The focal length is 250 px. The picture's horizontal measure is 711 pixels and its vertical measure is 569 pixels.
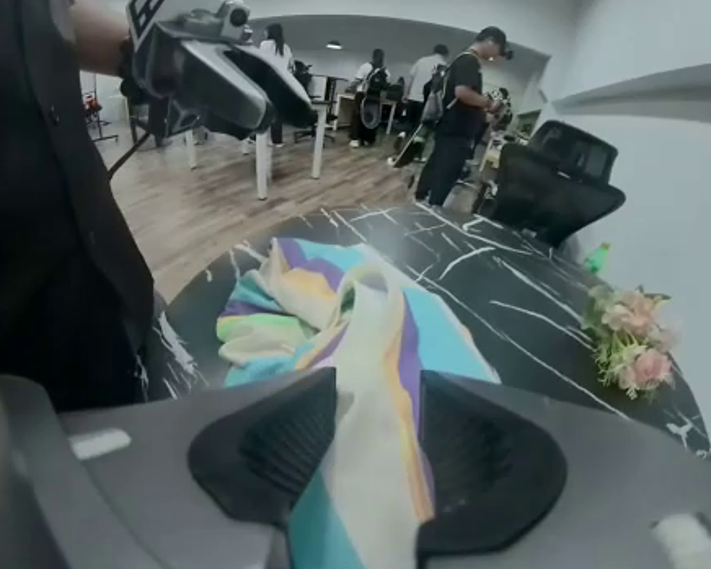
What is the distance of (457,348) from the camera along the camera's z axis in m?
0.176

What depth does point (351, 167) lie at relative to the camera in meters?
2.764

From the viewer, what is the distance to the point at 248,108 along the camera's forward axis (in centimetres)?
13.9

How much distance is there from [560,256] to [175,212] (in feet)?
7.125

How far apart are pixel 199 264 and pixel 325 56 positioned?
16.166 ft

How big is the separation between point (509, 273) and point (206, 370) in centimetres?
43.3

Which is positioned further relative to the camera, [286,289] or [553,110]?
[553,110]

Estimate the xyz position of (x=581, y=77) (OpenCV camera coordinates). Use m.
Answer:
(2.055, -1.845, 1.208)

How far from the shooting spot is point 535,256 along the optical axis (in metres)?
0.421

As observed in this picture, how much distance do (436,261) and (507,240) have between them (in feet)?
0.730

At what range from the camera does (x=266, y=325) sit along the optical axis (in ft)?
0.688

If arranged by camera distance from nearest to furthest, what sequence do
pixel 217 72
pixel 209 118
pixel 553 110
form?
pixel 217 72
pixel 209 118
pixel 553 110

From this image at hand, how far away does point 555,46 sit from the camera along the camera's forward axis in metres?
1.664

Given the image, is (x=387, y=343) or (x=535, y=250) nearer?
(x=387, y=343)

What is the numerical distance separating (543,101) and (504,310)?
4.358 metres

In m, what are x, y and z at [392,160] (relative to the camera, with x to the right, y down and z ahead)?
(0.512, -1.782, 3.224)

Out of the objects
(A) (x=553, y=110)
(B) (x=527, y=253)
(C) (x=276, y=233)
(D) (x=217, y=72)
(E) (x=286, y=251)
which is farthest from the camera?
(A) (x=553, y=110)

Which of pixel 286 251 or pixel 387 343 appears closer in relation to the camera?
pixel 387 343

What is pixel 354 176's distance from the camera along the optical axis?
253.8 centimetres

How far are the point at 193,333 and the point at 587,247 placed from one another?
174.3 centimetres

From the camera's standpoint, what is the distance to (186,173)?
2.062 m

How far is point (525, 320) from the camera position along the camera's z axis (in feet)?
0.958

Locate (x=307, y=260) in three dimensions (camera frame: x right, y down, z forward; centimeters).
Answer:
(-5.2, -2.6, 26.2)
